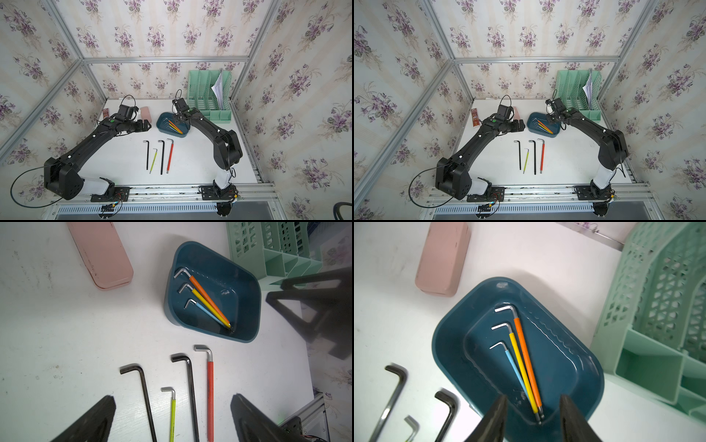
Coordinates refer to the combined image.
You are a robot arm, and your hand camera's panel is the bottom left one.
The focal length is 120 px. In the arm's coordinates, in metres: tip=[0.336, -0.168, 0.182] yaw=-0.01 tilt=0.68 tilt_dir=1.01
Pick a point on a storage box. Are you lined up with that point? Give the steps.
Storage box: at (247, 302)
Going straight down, the gripper lands at: (140, 364)
Error right in the image: about 0.278 m
Error up in the image: about 0.147 m
Image right, in the arm's axes = (cos(yaw), sin(yaw)) = (cos(-0.01), sin(-0.01)) = (1.000, -0.010)
Image up, in the arm's axes = (-sin(yaw), cos(yaw)) = (0.010, 1.000)
Move = error right * image right + error up * image up = 0.278 * (1.000, -0.010) + 0.147 * (0.010, 1.000) = (0.279, 0.144) m
Target = tip + move = (0.336, -0.168) + (0.279, 0.144) = (0.615, -0.024) m
Length of the move = sqrt(0.279^2 + 0.144^2) = 0.314 m
Lined up (within 0.02 m)? 0.314 >= 0.02, so no
